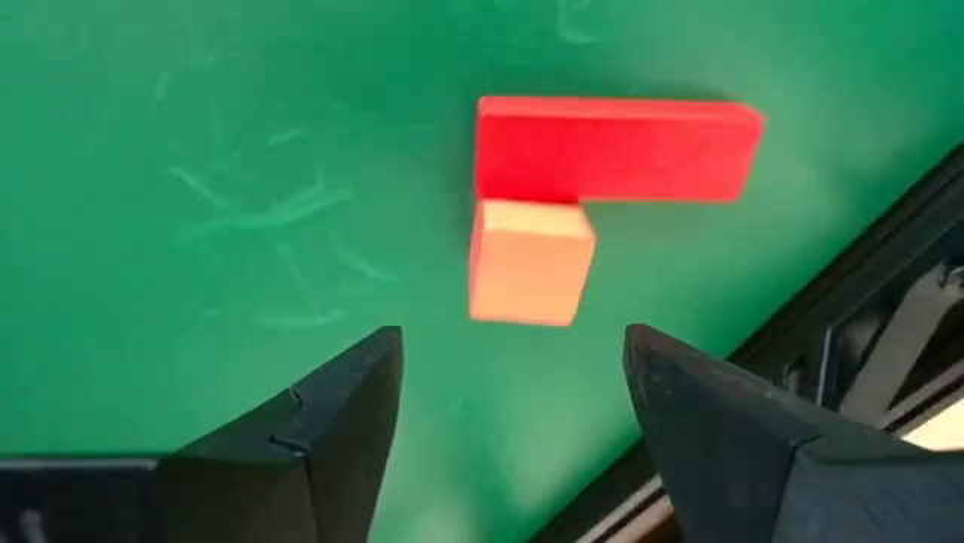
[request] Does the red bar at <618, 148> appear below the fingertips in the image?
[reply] No.
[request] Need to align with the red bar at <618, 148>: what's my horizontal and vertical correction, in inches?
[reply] Right by 0.9 inches, up by 1.6 inches.
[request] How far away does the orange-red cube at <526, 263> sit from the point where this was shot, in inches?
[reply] ~4.6 inches.
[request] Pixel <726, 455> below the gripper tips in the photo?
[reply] Yes.
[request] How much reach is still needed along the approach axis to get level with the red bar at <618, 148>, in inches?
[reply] ~1.0 inches.
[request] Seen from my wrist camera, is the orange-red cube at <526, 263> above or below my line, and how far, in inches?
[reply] Up by 0.6 inches.
